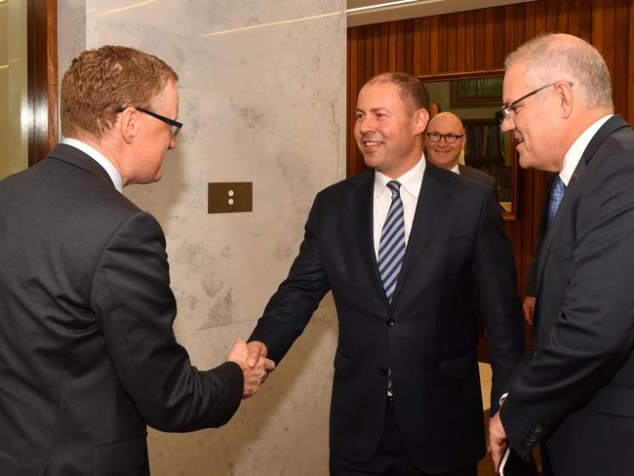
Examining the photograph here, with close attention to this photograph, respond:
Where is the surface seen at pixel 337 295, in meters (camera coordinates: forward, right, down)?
(2.73, 0.08, 0.21)

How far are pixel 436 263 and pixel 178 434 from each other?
1.48m

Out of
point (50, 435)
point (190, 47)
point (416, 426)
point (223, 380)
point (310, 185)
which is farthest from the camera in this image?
point (310, 185)

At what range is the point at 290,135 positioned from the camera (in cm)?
368

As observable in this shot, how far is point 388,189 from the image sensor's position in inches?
110

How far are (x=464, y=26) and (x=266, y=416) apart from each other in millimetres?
4999

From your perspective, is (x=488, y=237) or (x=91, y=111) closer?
(x=91, y=111)

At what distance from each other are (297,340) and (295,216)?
0.66m

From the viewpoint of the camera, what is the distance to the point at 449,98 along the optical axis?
7.38 metres

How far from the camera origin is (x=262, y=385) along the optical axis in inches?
144

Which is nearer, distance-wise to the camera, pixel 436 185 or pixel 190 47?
pixel 436 185

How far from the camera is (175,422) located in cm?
189

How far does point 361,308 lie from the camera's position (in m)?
2.63

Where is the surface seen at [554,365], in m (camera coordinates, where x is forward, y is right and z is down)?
(1.88, 0.62, 0.33)

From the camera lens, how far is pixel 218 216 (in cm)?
338

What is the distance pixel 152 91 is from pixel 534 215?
556 cm

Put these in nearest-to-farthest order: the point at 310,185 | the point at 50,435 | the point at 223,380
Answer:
the point at 50,435
the point at 223,380
the point at 310,185

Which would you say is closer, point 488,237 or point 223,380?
point 223,380

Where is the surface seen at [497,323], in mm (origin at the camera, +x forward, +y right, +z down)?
(2570, 641, 302)

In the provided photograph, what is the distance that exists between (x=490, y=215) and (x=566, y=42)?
2.35ft

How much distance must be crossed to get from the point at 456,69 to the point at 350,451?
5.47m

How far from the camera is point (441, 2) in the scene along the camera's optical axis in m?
6.97

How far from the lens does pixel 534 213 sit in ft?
22.6
